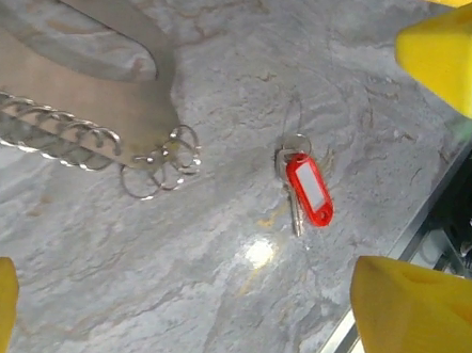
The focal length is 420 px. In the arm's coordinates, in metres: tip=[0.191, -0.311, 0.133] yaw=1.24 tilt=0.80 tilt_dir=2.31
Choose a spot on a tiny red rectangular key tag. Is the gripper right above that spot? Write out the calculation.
Tiny red rectangular key tag: pixel (303, 176)
Going straight down, the gripper lands at: (73, 250)
Gap right in the image: about 0.138 m
Gap up in the image: about 0.040 m
Image right, in the arm's axes = (cos(yaw), sin(yaw)) = (cos(1.24), sin(1.24)) = (0.325, 0.946)
Image up, in the arm's axes = (-sin(yaw), cos(yaw)) = (-0.946, 0.325)
Move = gap right * image right + gap up * image up = 0.138 * (0.325, 0.946) + 0.040 * (-0.946, 0.325) = (0.007, 0.144) m
Target = tip + move = (0.191, -0.311) + (0.007, 0.144) = (0.198, -0.167) m
Distance to move = sqrt(0.007^2 + 0.144^2) = 0.144 m
Lined up (within 0.02 m)? 0.144 >= 0.02, so no
